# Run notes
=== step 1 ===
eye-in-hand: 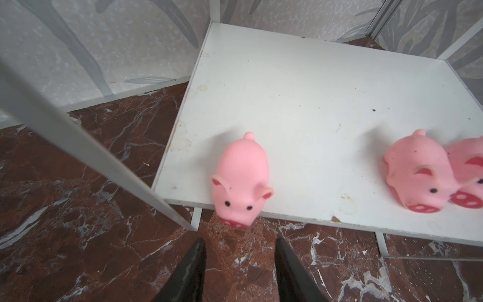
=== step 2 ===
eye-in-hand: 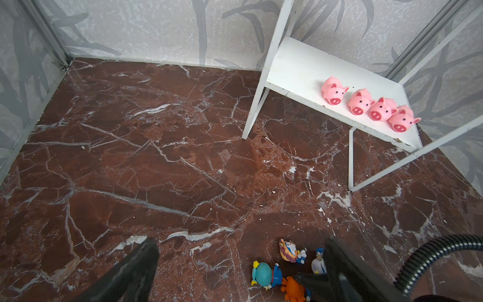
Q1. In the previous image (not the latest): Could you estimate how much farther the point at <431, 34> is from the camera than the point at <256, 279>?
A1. about 0.25 meters

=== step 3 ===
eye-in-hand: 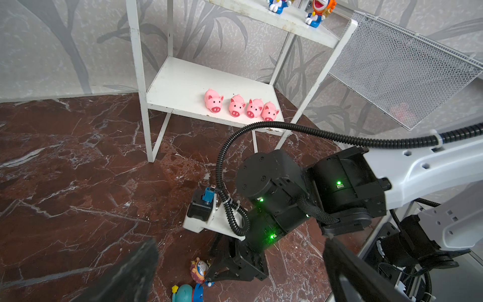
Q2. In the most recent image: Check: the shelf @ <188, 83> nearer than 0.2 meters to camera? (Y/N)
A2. N

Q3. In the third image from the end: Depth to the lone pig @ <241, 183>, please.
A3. about 0.09 meters

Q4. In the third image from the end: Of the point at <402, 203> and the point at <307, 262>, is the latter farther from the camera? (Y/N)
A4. Y

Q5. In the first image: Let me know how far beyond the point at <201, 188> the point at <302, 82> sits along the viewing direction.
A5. about 0.06 meters

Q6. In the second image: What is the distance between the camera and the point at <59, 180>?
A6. about 0.30 meters

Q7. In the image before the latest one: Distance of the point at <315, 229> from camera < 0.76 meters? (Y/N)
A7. Y

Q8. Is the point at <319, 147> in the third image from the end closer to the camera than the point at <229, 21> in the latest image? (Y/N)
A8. Y

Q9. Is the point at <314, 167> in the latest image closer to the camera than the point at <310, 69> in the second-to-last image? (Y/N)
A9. Y

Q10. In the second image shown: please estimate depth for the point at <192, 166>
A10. about 0.37 meters

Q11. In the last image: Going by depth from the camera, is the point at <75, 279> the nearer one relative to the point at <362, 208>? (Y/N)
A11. N

